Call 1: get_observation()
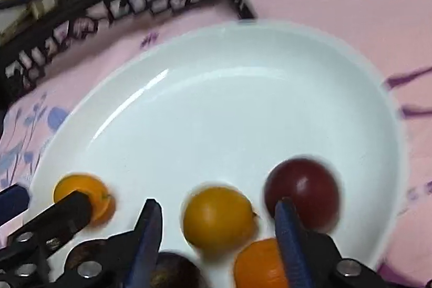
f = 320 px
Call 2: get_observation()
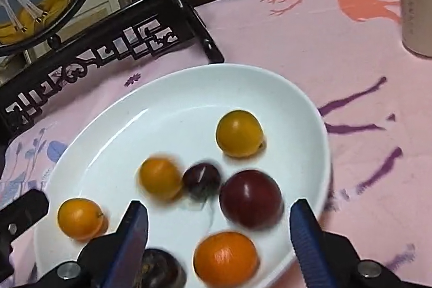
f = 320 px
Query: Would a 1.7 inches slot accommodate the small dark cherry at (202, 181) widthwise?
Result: Yes
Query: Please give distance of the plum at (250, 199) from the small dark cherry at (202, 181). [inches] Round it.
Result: 2 inches
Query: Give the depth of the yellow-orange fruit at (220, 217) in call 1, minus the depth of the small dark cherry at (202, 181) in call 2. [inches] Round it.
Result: -3 inches
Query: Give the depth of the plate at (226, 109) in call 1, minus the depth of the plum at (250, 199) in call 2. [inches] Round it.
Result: 2 inches
